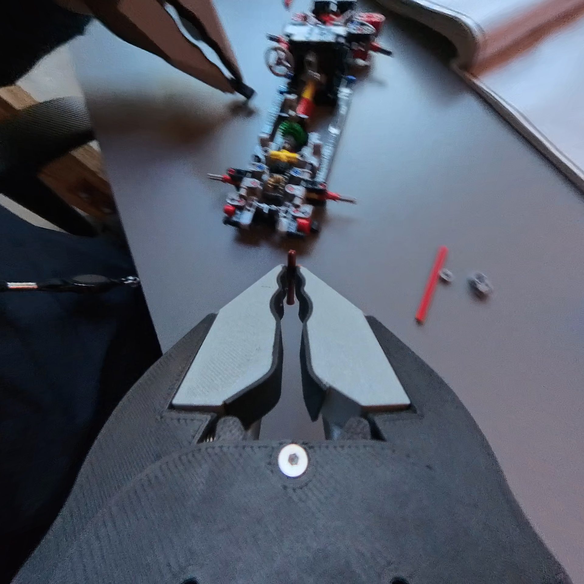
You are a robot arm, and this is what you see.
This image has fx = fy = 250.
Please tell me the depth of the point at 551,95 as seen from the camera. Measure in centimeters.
The depth is 21 cm.
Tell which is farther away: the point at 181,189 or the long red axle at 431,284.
That would be the point at 181,189.
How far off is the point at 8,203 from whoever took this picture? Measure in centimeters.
Looks like 99 cm.
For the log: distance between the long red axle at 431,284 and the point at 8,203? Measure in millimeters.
Around 1534 mm, point to point.
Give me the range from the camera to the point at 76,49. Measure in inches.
Looks like 13 in.
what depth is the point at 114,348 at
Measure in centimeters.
It's roughly 24 cm from the lens.
